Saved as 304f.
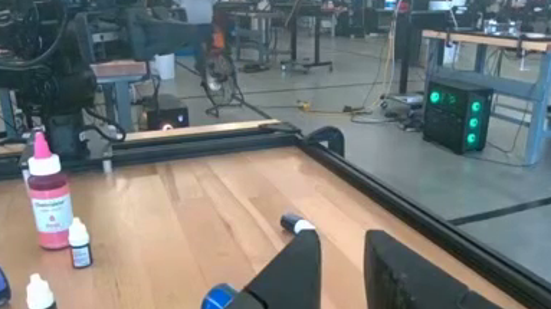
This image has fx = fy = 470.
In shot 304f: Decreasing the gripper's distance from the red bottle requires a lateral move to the left.
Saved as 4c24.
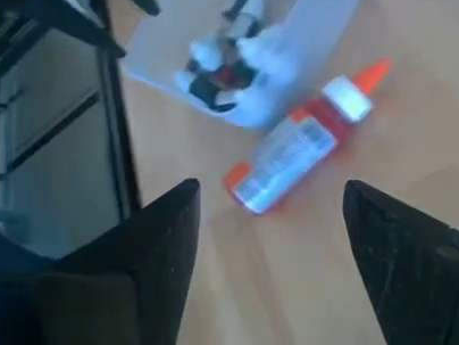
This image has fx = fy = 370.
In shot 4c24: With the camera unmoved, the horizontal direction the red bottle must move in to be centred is left.
